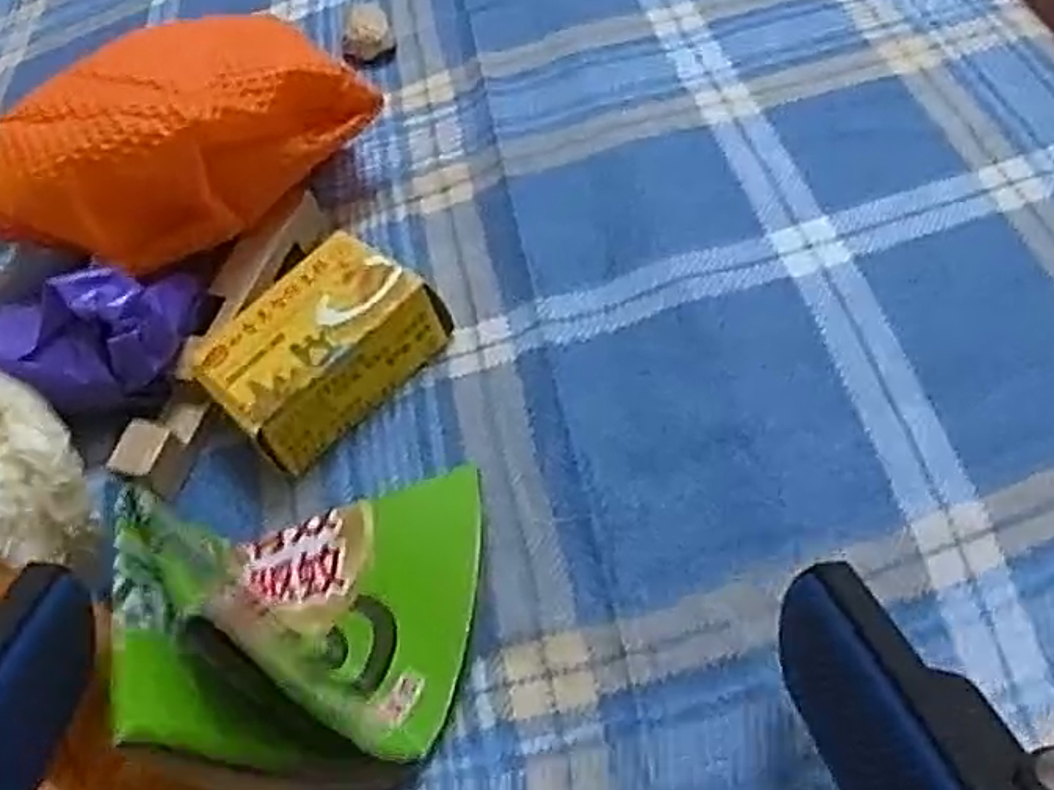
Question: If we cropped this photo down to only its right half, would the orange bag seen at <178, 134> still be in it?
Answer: no

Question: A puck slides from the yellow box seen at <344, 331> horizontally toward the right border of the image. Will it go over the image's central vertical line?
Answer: yes

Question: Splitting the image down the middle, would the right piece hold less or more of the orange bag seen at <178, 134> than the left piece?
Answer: less

